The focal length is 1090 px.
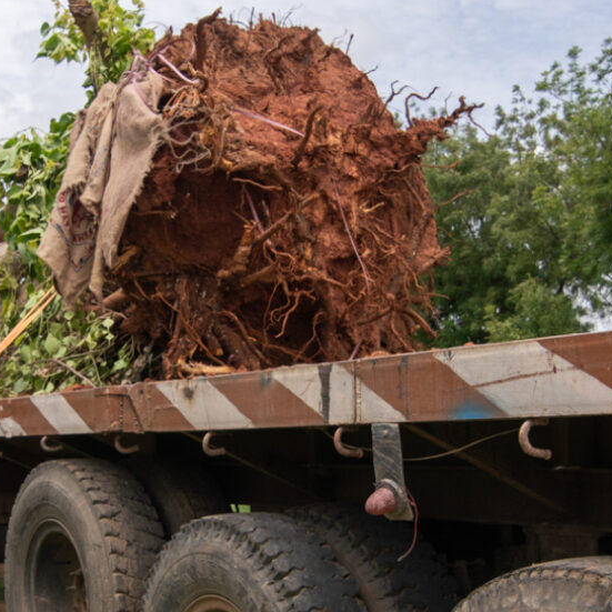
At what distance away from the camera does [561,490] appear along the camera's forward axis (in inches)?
115

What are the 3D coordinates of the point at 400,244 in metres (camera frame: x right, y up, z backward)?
(0.38, 0.25, -4.46)

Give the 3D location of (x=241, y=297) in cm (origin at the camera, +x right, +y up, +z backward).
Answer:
(-24, 3, -409)

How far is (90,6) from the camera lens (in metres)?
4.88

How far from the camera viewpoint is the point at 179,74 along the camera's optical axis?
4.05 meters

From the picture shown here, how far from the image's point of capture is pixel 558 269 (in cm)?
2521

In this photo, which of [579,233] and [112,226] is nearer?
[112,226]

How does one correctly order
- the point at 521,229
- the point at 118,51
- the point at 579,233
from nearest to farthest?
1. the point at 118,51
2. the point at 579,233
3. the point at 521,229

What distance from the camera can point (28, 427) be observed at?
4.48m

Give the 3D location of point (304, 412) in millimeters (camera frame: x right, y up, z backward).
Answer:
(-4, -292, -2993)

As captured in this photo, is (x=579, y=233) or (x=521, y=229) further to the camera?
(x=521, y=229)

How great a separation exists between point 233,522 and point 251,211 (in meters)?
1.18

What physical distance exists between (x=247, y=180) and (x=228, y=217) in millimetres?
191

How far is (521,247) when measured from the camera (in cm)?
2600

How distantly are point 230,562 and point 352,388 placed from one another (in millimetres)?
828

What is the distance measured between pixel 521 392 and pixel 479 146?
2694 cm

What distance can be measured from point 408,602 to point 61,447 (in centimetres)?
189

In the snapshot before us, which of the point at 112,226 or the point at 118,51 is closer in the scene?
the point at 112,226

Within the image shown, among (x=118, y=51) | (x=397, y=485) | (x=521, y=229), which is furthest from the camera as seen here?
(x=521, y=229)

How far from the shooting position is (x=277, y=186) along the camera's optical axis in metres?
3.96

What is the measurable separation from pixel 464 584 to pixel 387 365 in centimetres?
112

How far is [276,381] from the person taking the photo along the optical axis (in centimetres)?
310

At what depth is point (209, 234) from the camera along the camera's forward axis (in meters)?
4.05
